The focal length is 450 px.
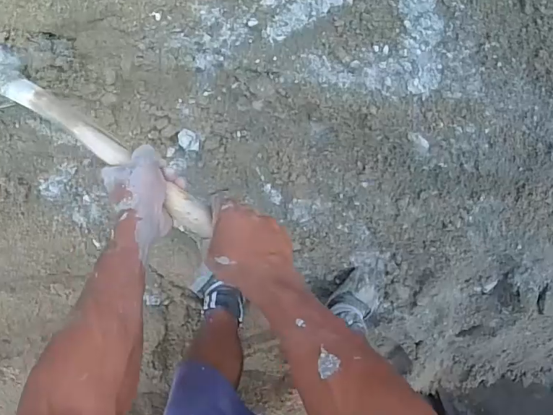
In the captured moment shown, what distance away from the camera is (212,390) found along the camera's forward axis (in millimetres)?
606

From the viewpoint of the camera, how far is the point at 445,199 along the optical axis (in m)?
0.739

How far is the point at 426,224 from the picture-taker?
2.535 feet

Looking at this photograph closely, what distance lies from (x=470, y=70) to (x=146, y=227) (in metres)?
0.584

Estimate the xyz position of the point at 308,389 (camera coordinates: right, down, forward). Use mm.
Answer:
(31, 140, 331)

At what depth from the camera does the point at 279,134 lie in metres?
0.851

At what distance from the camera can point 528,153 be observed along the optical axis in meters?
0.641

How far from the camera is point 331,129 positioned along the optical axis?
789 mm

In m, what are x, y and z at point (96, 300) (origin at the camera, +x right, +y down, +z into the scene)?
(-0.153, 0.079, 0.352)

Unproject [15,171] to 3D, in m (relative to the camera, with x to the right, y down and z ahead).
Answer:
(-0.518, -0.089, 0.787)

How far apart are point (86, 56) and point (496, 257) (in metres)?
0.863

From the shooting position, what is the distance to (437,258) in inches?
31.25

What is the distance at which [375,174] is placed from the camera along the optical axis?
31.09 inches

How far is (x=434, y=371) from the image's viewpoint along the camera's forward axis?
1025 millimetres

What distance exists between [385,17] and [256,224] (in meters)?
0.475
